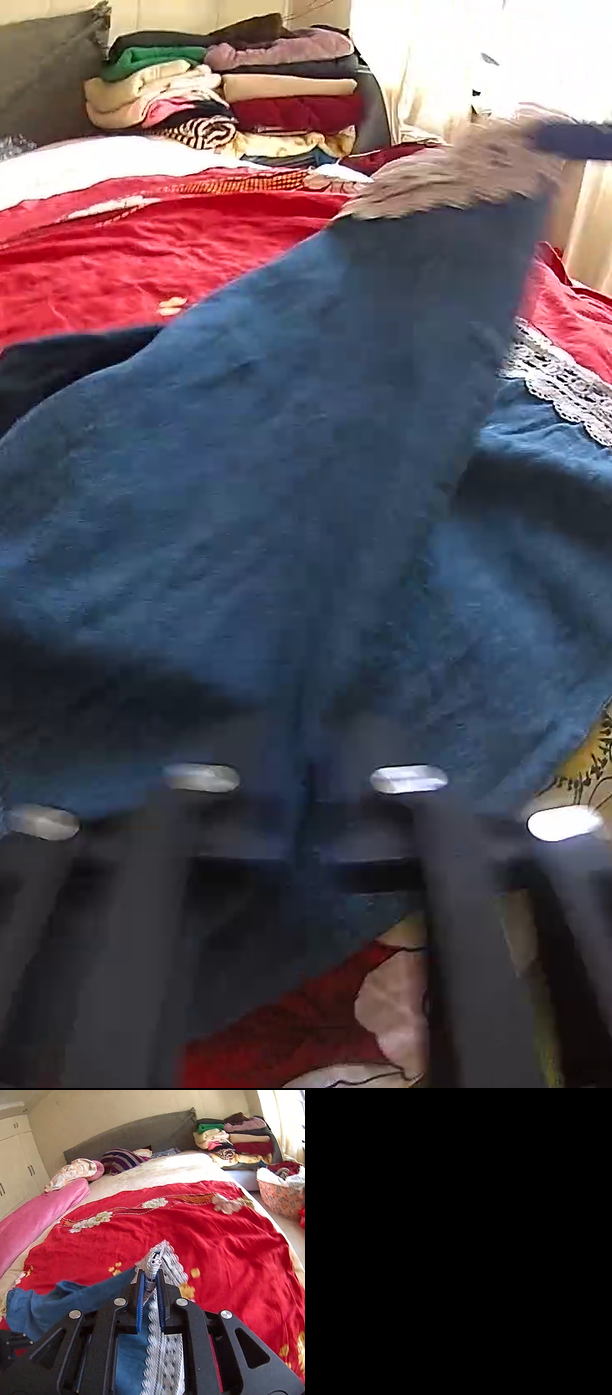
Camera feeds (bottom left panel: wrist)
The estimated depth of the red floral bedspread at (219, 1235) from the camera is 0.30 m.
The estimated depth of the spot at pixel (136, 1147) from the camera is 1.68 m.
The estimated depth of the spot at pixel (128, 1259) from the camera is 0.34 m.
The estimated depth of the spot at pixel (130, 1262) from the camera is 0.33 m.
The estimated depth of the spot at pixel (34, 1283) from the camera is 0.35 m.
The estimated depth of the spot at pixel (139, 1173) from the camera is 1.08 m.
